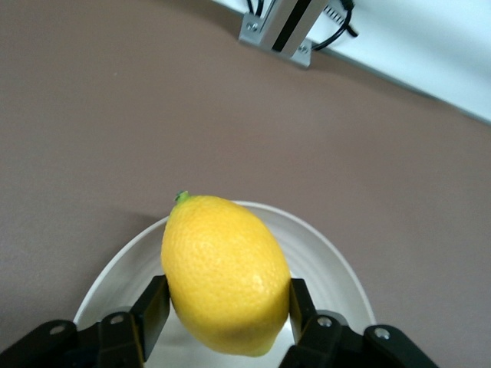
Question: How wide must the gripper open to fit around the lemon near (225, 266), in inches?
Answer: Roughly 2.4 in

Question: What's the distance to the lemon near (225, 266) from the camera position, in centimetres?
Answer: Roughly 13.1 cm

